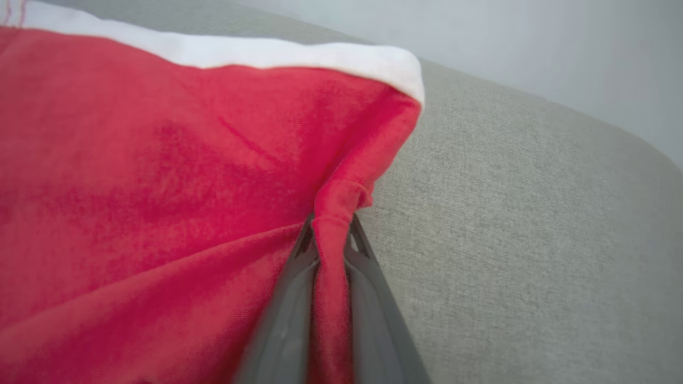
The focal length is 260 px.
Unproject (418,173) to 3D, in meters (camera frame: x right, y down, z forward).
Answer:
(0.045, -0.023, 0.151)

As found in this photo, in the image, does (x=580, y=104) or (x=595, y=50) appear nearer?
(x=595, y=50)

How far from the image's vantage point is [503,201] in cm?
15.2

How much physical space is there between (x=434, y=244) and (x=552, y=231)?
0.253 ft

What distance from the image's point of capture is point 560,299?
129 mm

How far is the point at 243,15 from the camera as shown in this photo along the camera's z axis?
0.22 metres

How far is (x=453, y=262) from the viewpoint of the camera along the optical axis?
0.13 m

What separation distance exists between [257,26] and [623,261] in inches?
11.95

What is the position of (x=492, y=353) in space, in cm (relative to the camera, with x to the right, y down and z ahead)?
(6.7, 6.2, 11.2)

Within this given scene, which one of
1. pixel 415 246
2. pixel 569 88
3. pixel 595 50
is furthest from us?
pixel 569 88

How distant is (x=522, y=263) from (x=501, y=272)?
0.01 m

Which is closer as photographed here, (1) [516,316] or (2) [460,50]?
(1) [516,316]

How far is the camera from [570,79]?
331 millimetres

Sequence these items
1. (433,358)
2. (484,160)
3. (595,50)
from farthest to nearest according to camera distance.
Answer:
(595,50) → (484,160) → (433,358)

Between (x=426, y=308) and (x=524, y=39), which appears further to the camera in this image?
(x=524, y=39)

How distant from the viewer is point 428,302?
0.12 metres

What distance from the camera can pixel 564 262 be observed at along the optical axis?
0.457 feet

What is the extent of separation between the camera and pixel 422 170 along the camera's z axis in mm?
153

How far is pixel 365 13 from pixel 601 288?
0.37 meters

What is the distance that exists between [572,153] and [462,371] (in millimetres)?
184

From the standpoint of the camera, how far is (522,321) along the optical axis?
12.1cm

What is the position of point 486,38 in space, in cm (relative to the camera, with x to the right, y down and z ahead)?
(18.4, -22.0, 32.1)

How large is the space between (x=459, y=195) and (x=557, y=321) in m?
0.08
